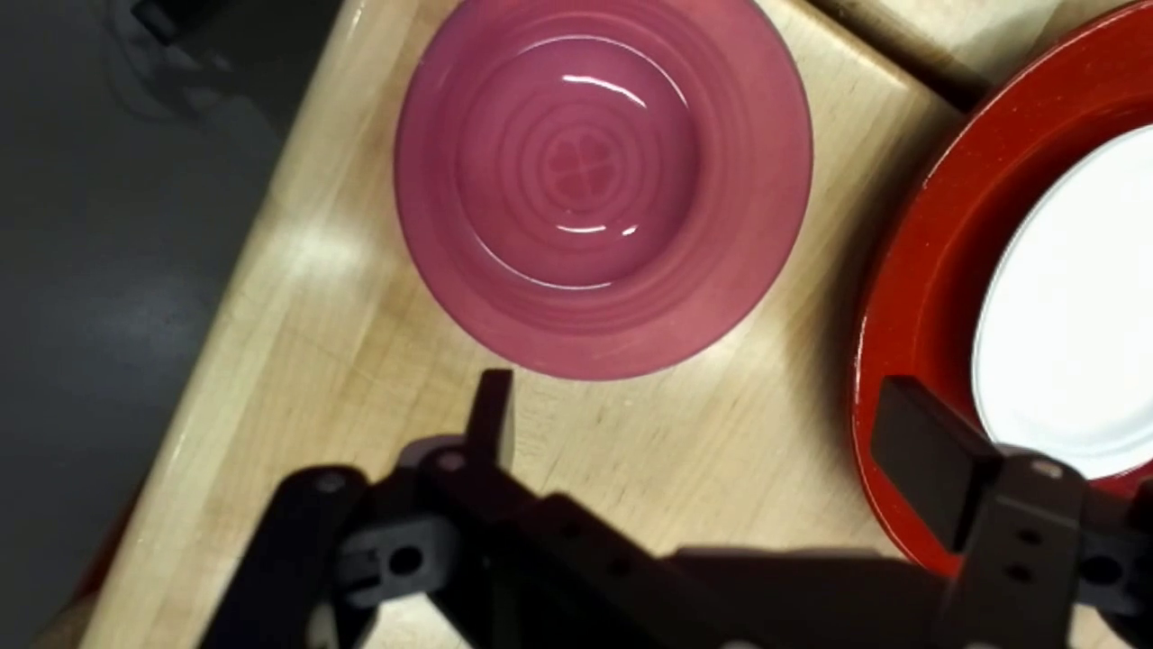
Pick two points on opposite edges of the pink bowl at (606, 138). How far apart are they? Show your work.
True size ≈ 12.5 cm
Opposite edges: (397, 189), (808, 189)
Size in the image = 808 - 397 = 411 px
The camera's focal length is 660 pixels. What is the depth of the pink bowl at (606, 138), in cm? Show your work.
Distance from the camera = focal length * true size / size in the image = 660 * 12.5 / 411 = 20.1 cm
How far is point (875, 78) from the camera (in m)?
0.24
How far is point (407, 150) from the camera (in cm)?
19.5
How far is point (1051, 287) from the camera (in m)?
0.27
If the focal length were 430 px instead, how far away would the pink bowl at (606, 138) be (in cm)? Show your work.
Distance from the camera = focal length * true size / size in the image = 430 * 12.5 / 411 = 13.1 cm
